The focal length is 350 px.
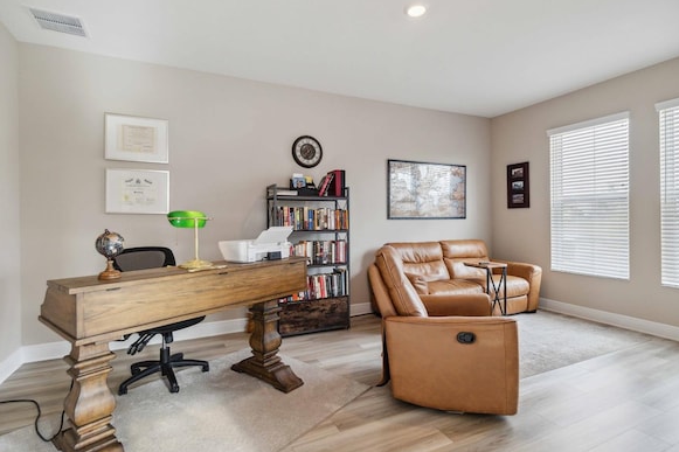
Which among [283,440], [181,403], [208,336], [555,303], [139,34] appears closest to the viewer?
[283,440]

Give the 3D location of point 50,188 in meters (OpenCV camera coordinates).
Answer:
(-2.53, -0.33, 3.13)

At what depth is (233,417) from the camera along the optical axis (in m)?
2.17

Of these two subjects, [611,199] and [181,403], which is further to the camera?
[611,199]

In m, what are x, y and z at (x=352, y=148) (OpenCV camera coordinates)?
(0.17, -0.97, 4.44)

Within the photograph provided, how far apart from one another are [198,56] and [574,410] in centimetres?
408

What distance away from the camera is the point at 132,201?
3368 millimetres

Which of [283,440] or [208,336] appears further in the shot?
[208,336]

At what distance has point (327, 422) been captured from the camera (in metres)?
2.10

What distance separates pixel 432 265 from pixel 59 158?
13.5 ft

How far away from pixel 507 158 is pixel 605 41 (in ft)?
7.41

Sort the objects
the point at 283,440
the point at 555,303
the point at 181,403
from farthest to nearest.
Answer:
the point at 555,303 > the point at 181,403 > the point at 283,440

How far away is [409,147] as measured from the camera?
4.82 meters

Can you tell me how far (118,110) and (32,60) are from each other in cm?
71

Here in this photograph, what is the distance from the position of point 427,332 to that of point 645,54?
3.52m

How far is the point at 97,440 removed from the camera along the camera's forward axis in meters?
1.72

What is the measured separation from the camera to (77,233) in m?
3.22

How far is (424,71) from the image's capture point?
368 centimetres

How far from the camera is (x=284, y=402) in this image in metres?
2.34

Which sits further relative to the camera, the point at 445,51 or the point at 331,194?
the point at 331,194

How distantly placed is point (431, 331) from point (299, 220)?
210 cm

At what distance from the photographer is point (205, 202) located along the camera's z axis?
3675 mm

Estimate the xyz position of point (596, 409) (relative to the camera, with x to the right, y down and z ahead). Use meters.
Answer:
(1.62, 1.15, 2.18)
